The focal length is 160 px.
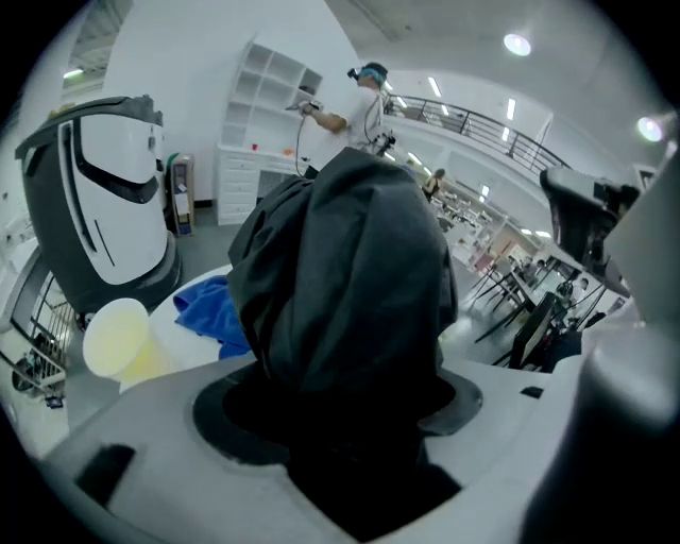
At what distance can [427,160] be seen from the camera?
3.767 meters

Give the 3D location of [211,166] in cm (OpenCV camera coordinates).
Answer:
(-146.2, -119.5, 134.4)

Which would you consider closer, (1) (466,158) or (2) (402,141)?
(1) (466,158)

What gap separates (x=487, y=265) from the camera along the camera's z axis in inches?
124.25

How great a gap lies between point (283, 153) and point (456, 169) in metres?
4.285

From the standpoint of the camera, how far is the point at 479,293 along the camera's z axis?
2.476m

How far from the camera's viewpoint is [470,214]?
347.7 centimetres

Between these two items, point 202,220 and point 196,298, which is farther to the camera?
point 202,220

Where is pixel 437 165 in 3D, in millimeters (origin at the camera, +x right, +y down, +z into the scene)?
(2722, -2974, 3624)

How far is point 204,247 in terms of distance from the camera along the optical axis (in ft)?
3.716

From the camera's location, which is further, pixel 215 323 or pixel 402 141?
pixel 402 141

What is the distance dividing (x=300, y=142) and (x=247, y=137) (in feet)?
2.478

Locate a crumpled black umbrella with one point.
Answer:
[345, 276]

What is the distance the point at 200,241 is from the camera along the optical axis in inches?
45.31

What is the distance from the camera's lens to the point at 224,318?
17.2 centimetres

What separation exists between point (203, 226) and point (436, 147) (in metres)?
5.404

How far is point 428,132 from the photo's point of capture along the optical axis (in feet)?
10.682

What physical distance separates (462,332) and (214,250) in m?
2.639
